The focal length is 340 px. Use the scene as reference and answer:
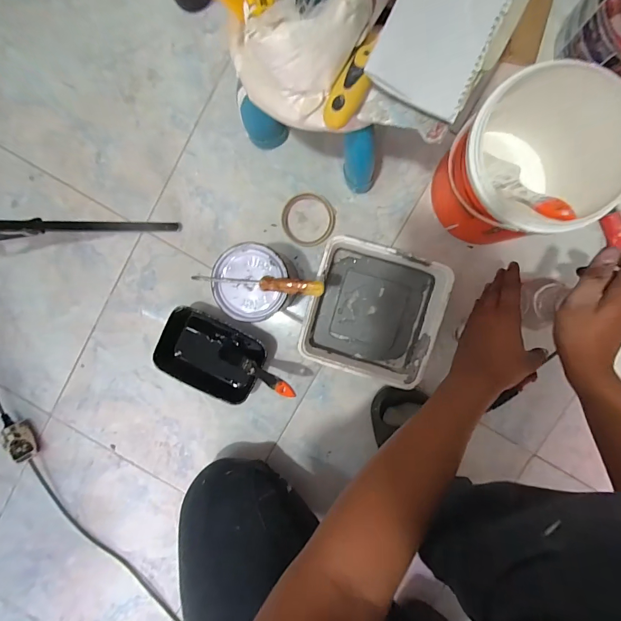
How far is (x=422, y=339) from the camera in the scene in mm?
550

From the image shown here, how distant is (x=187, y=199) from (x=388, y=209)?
0.346 metres

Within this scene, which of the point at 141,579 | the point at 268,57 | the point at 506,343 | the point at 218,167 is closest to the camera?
the point at 268,57

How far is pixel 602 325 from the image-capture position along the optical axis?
368 mm

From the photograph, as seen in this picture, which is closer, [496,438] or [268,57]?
[268,57]

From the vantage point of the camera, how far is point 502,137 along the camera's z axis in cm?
53.3

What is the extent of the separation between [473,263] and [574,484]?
407mm

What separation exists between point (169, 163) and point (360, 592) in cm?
63.7

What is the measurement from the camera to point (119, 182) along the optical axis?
60.3 cm

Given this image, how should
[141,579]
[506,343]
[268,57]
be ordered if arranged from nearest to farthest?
1. [268,57]
2. [506,343]
3. [141,579]

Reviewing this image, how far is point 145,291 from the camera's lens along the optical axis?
61.7cm

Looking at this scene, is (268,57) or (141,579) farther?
(141,579)

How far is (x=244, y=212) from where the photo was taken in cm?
59.3

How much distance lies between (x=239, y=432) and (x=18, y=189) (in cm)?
58.2

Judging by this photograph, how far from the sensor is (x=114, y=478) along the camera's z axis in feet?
2.138

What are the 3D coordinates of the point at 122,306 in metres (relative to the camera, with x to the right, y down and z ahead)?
(-0.341, -0.008, 0.621)

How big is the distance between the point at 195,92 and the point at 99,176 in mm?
222

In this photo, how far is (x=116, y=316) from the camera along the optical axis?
61.9cm

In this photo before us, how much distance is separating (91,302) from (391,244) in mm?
543

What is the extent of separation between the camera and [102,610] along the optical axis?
66.8 centimetres

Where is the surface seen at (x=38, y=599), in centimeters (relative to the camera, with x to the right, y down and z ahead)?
(-53.8, 57.2, 68.0)

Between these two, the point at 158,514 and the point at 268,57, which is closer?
the point at 268,57

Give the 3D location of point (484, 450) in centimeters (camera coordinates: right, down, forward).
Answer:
(29.4, 23.7, 57.9)
